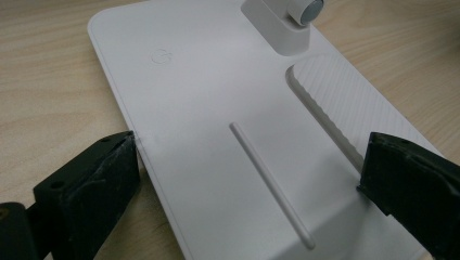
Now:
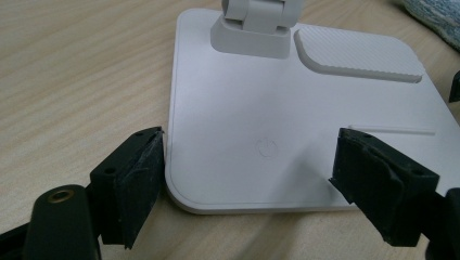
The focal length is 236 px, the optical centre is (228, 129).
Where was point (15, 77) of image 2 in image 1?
out of view
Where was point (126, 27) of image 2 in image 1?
out of view
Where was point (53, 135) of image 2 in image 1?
[30, 44]
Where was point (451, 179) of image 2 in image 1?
hidden
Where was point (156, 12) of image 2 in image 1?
out of view
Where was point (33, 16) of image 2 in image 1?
out of view
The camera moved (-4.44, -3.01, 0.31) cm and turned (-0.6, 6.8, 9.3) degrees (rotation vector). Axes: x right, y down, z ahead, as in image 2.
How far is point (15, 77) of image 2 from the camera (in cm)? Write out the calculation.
Same point in image 1: out of view, so can't triangulate
Estimated depth ≈ 11.6 cm
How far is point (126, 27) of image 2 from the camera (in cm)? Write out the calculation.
Same point in image 1: out of view, so can't triangulate
Estimated depth ≈ 15.2 cm
